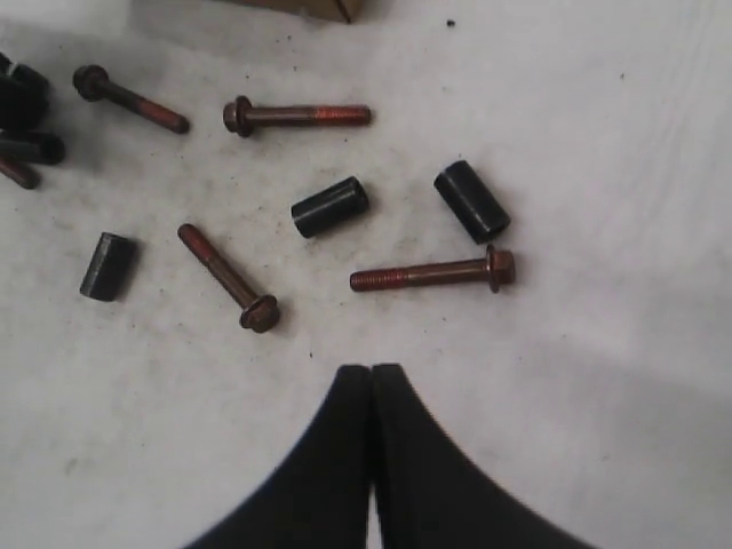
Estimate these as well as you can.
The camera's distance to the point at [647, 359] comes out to 22.6 cm.
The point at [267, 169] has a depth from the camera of 29.2 cm.
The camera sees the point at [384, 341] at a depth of 26.0 cm.
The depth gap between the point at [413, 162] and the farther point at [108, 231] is 5.2 cm.
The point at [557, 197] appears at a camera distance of 24.5 cm.
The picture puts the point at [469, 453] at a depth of 24.2 cm.
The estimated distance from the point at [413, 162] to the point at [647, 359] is 13.1 cm.
